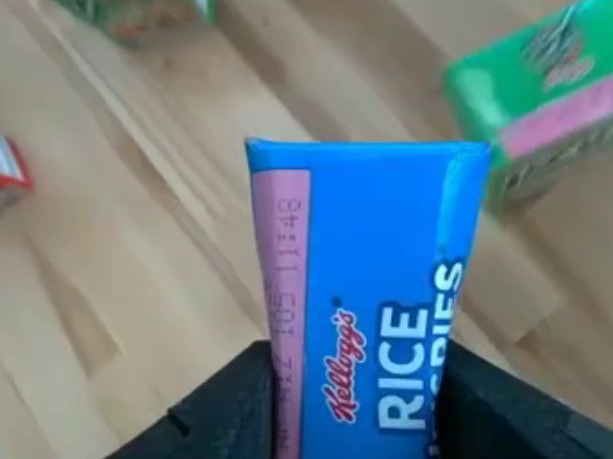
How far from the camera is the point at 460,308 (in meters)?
0.31

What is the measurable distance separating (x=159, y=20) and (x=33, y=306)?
21.1 cm

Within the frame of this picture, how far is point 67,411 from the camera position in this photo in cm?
38.0

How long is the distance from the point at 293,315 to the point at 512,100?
0.459 feet

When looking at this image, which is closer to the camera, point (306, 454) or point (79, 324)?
point (306, 454)

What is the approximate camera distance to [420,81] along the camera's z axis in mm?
336

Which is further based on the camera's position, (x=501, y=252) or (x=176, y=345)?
(x=176, y=345)

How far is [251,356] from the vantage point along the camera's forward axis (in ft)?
0.32

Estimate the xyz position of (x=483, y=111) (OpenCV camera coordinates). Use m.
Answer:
(0.060, -0.040, 0.201)

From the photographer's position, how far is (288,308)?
9.2 centimetres

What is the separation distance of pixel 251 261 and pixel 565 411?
28.9 cm

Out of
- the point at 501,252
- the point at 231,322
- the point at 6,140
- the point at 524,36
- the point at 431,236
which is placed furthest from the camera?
the point at 6,140

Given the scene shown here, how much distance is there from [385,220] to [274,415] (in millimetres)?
36

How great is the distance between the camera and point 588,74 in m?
0.19

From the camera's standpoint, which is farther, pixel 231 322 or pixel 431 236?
pixel 231 322

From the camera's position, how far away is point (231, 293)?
35.5cm

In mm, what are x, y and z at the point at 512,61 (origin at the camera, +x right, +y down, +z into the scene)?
(69, -57, 199)

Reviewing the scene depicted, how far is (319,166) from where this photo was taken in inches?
3.59

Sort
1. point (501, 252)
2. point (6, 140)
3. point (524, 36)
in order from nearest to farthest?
1. point (524, 36)
2. point (501, 252)
3. point (6, 140)

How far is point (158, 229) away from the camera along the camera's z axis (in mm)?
375

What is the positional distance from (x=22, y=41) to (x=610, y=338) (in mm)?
433

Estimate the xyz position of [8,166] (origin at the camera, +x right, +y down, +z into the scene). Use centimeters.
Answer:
(-20.2, -4.2, 39.1)
